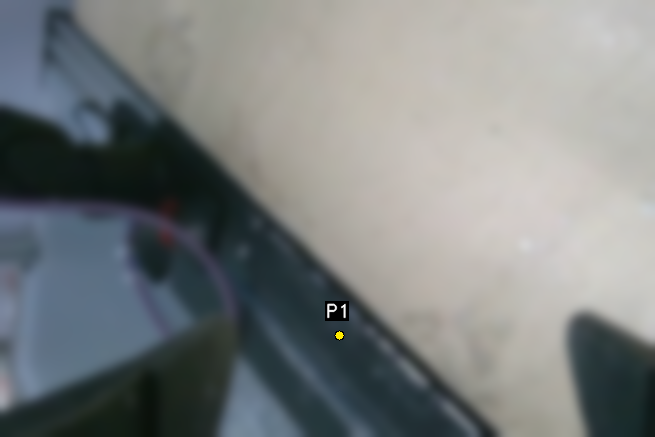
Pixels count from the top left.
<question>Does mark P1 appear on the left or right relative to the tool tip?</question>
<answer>left</answer>
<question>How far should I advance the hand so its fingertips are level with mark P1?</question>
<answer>0.115 metres</answer>
